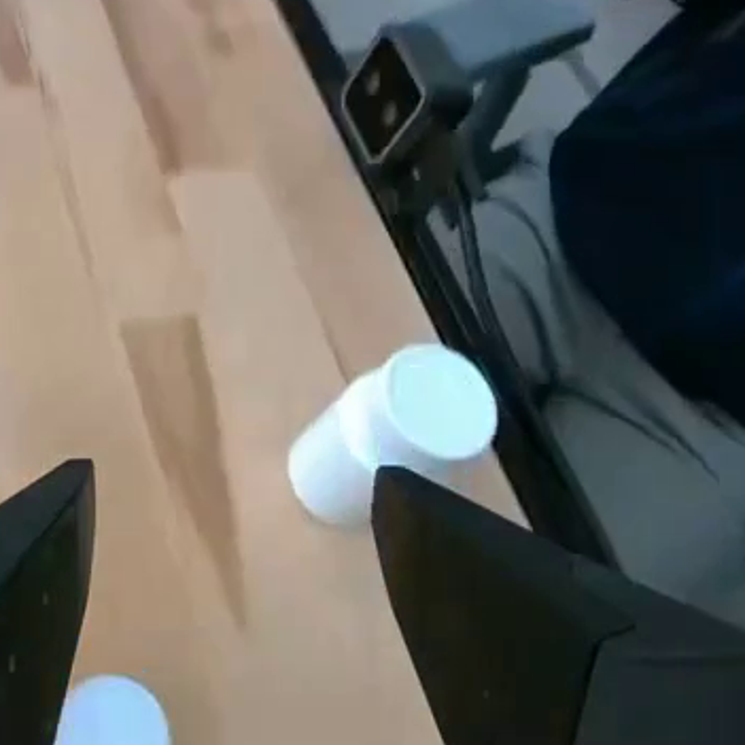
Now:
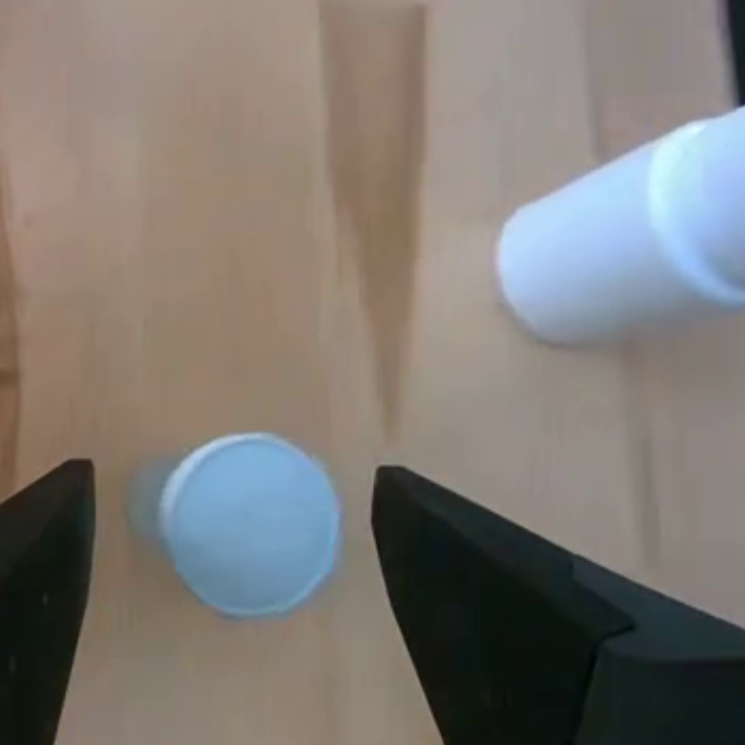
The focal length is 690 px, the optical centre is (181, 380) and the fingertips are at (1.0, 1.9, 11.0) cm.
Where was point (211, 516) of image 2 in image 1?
[82, 741]
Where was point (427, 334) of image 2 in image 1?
[253, 543]
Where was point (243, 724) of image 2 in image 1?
out of view
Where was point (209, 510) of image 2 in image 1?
[78, 738]
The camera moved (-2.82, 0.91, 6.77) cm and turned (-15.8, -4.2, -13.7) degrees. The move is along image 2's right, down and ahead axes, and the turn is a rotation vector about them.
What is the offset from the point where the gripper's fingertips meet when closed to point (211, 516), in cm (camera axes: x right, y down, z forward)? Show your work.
Match in image 1: (82, 741)
Lens distortion: small
With the camera's turn undone = (82, 741) rotated by (15.8, 4.2, 13.7) degrees = (87, 500)
Parallax in x = 87 - 211 = -124 px
Pixels from centre = 87 - 181 = -94 px
Depth = (focal length * move right - pixels from centre * move ahead) / parallax = (690 * (-2.82) - (-94) * 6.77) / (-124) = (-1945.8 - (-636.38)) / (-124) = -1309.42 / (-124) = 10.6 cm
Right of the camera = (x - centre x) * depth / focal length = (211 - 181) * 10.6 / 690 = 0.5 cm
Down from the camera = (y - centre y) * depth / focal length = (516 - 380) * 10.6 / 690 = 2.1 cm
From the fingertips = (right, down, depth) - fingertips = (0.5, 2.1, 10.6) - (1.0, 1.9, 11.0) = (-0.5, 0.2, -0.4) cm
Would closing now pinch that exact spot? yes
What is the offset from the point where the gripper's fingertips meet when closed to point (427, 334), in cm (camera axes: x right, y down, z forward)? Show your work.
Match in image 1: (253, 543)
Lens distortion: small
With the camera's turn undone = (253, 543) rotated by (15.8, 4.2, 13.7) degrees = (284, 370)
Parallax in x = 284 - 427 = -143 px
Pixels from centre = 284 - 181 = 103 px
Depth = (focal length * move right - pixels from centre * move ahead) / parallax = (690 * (-2.82) - 103 * 6.77) / (-143) = (-1945.8 - 697.31) / (-143) = -2643.11 / (-143) = 18.5 cm
Right of the camera = (x - centre x) * depth / focal length = (427 - 181) * 18.5 / 690 = 6.6 cm
Down from the camera = (y - centre y) * depth / focal length = (334 - 380) * 18.5 / 690 = -1.2 cm
From the fingertips = (right, down, depth) - fingertips = (6.6, -1.2, 18.5) - (1.0, 1.9, 11.0) = (5.6, -3.1, 7.5) cm
Would closing now pinch that exact spot? no
